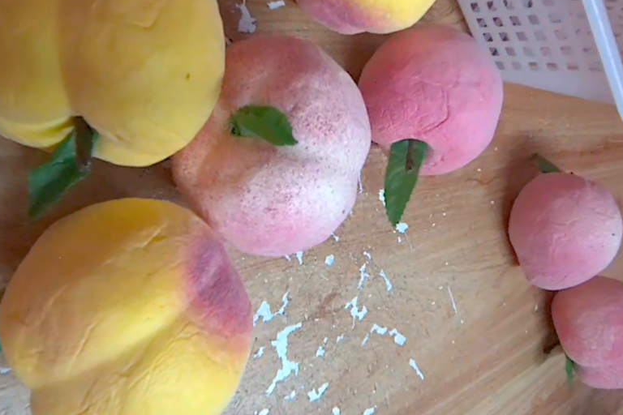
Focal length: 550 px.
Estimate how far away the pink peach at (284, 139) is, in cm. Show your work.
True span ~ 7.4 cm
Edge pixels: (231, 244), (327, 55)
Apparent span = sqrt((327 - 231)**2 + (244 - 55)**2) = 212 px
Depth = focal length * true span / apparent span = 550 * 7.4 / 212 = 19.2 cm
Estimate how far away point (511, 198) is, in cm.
41.1
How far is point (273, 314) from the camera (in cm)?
27.2
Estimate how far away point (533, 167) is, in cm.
43.2
